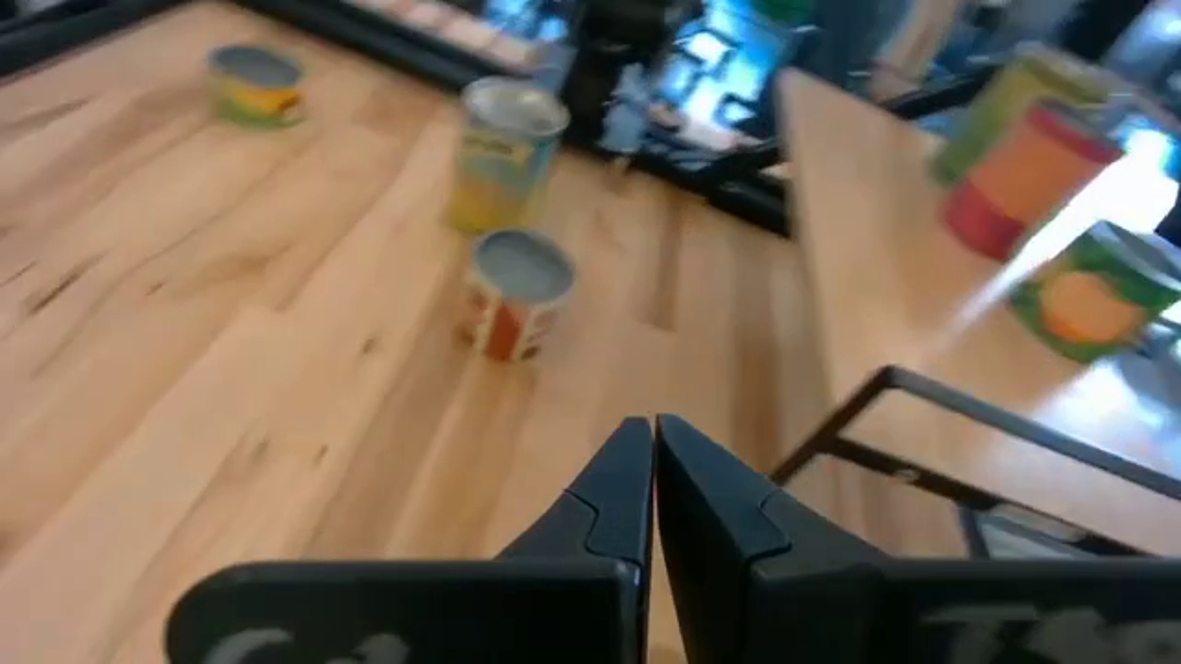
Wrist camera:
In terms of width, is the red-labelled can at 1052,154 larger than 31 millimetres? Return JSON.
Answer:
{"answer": true}
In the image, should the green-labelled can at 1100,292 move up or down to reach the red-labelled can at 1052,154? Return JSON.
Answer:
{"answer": "up"}
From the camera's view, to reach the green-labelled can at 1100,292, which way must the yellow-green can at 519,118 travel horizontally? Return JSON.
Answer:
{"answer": "right"}
